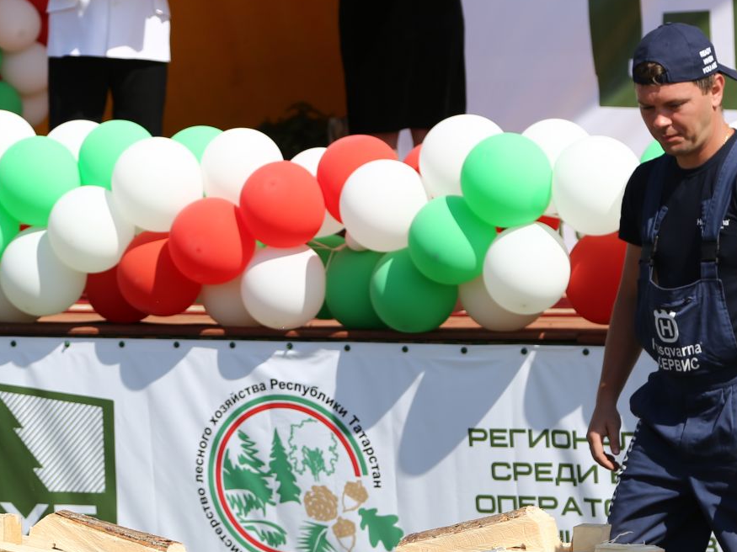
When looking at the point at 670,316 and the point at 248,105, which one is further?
the point at 248,105

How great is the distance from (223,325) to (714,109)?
3.88 m

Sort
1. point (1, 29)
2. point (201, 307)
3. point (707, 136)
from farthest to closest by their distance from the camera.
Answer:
point (1, 29) → point (201, 307) → point (707, 136)

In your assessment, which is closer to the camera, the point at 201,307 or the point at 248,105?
the point at 201,307

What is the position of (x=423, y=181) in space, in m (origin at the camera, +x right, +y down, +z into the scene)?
(0.18, -0.32, 11.94)

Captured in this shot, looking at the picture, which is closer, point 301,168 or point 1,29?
point 301,168

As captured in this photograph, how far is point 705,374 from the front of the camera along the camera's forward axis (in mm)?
9102

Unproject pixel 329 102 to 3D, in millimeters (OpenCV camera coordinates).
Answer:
(-249, -1118, 22809)

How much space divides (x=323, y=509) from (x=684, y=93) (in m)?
3.79

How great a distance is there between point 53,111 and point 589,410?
4.46 metres

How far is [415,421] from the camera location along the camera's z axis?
478 inches

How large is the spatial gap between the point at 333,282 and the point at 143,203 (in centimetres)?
72

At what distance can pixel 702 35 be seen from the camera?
8932mm

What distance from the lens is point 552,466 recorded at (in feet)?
39.0

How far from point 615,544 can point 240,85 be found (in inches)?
565

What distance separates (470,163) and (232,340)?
4.97ft

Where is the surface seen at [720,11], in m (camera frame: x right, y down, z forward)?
(1.62, -1.21, 16.27)

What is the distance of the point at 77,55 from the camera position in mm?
15094

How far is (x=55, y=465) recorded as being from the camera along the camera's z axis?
13.0 metres

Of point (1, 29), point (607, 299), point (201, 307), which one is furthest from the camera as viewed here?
point (1, 29)

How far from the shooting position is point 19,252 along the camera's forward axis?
12.7 metres

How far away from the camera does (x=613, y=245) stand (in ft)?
37.7

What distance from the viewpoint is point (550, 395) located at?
11842 millimetres
